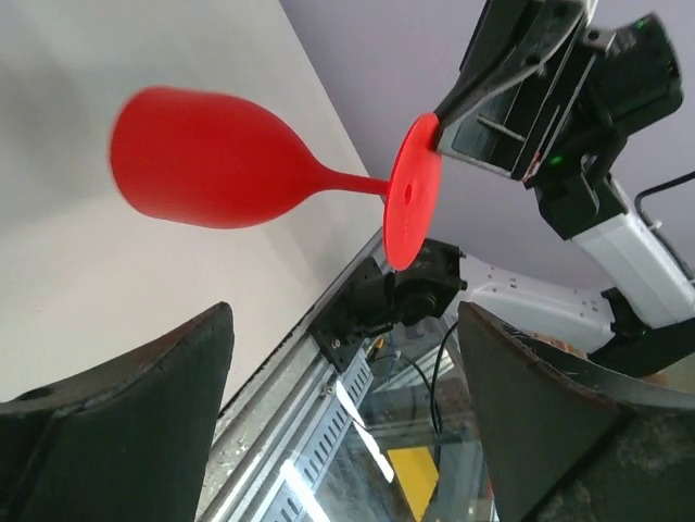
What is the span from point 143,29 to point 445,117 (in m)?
0.365

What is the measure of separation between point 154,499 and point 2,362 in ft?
0.741

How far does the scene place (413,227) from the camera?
203mm

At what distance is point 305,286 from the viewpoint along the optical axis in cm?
50.1

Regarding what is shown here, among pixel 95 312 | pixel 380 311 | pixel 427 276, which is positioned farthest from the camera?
pixel 380 311

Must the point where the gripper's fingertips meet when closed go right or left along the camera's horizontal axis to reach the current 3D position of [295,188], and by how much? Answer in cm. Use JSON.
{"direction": "left", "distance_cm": 2.6}

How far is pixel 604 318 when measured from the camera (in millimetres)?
478

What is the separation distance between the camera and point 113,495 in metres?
0.074

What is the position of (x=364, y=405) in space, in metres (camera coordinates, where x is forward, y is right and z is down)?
(0.519, 0.017, 0.176)

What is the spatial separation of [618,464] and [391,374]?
0.550 m

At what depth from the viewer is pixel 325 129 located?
0.664 m

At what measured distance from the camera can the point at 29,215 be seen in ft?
0.920

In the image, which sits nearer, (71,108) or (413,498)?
(71,108)

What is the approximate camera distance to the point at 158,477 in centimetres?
8.9

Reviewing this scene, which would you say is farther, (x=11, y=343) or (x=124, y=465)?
(x=11, y=343)

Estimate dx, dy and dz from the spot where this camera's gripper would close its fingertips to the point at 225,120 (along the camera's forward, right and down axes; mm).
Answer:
(60, -60, -89)

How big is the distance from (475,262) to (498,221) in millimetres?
299

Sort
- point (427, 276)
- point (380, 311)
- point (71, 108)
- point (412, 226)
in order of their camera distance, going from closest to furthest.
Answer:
point (412, 226) < point (71, 108) < point (427, 276) < point (380, 311)

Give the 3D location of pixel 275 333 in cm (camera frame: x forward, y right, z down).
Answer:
(43.6, -7.8, 7.4)

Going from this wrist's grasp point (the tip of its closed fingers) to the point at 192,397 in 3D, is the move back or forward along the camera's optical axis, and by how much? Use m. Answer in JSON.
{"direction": "back", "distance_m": 0.041}

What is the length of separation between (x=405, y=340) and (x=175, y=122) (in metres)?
0.519

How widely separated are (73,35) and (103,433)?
404 mm

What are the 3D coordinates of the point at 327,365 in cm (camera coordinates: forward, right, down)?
(48.6, -2.7, 11.9)

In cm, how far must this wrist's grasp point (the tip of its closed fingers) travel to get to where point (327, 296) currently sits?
38.4

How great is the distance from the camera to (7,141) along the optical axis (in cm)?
28.3

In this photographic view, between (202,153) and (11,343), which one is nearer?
(202,153)

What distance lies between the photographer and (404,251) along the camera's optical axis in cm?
20.0
